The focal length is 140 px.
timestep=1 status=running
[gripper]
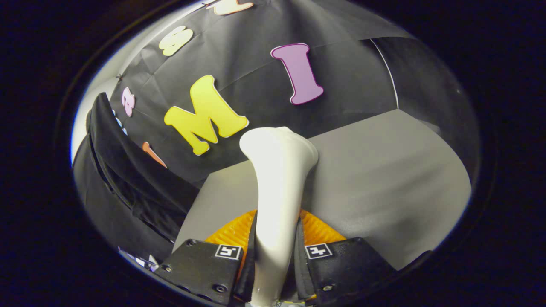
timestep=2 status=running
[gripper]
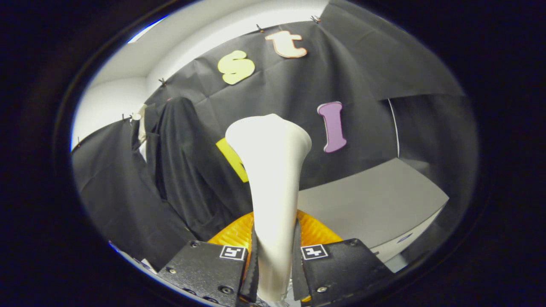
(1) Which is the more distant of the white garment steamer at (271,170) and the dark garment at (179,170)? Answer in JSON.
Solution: {"answer": "dark garment"}
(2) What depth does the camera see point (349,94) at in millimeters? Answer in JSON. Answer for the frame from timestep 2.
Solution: {"answer_mm": 588}
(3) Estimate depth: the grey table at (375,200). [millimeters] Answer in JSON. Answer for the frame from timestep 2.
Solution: {"answer_mm": 265}
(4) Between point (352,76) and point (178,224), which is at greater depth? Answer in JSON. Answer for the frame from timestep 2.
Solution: {"answer": "point (352,76)"}
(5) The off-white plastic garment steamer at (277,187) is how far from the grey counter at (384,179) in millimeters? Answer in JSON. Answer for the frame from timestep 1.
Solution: {"answer_mm": 110}
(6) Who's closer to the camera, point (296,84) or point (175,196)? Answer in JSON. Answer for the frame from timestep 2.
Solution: {"answer": "point (175,196)"}
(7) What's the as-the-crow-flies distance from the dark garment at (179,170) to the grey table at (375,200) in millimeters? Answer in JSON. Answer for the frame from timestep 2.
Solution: {"answer_mm": 522}
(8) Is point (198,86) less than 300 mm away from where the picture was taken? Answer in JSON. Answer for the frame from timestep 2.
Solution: {"answer": false}
